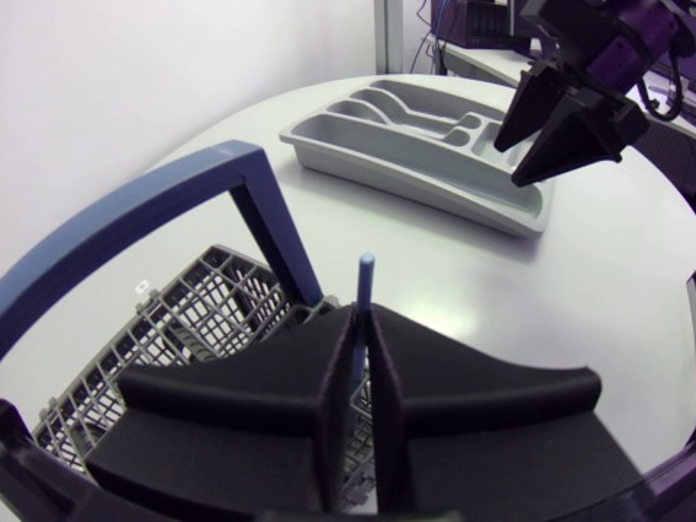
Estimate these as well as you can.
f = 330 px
<question>Which has the larger depth value, the spot at pixel x=609, y=283 or the spot at pixel x=442, y=81?</question>
<answer>The more distant is the spot at pixel x=442, y=81.</answer>
<question>Estimate how far from the lens the spot at pixel x=598, y=13 is.</question>
<answer>I'd estimate 12.2 cm.</answer>
<question>What's the distance from my viewpoint to the spot at pixel x=448, y=448?</question>
<answer>I'd estimate 3.8 cm.</answer>
<question>Straight-line distance, the spot at pixel x=166, y=282 to the spot at pixel x=609, y=283?</question>
<answer>About 49.4 cm apart.</answer>
<question>Need the farther of the spot at pixel x=419, y=200 and the spot at pixel x=442, y=305 from the camera.</question>
<answer>My answer is the spot at pixel x=419, y=200.</answer>
